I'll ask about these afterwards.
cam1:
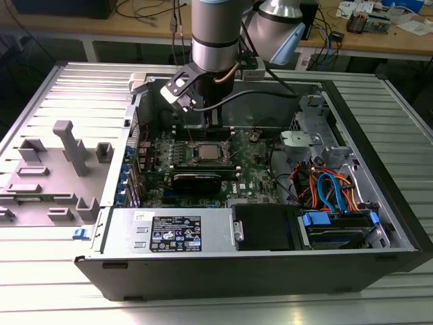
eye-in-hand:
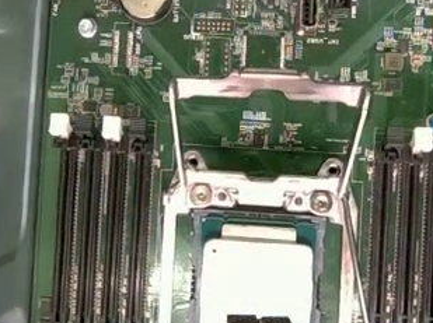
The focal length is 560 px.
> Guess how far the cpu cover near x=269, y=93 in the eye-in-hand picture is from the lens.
It's roughly 21.9 centimetres from the lens.
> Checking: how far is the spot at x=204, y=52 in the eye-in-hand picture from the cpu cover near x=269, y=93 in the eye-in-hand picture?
It comes to 3.1 centimetres.
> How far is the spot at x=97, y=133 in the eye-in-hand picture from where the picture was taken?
I'd estimate 21.4 centimetres.
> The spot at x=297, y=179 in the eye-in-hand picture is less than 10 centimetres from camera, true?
No
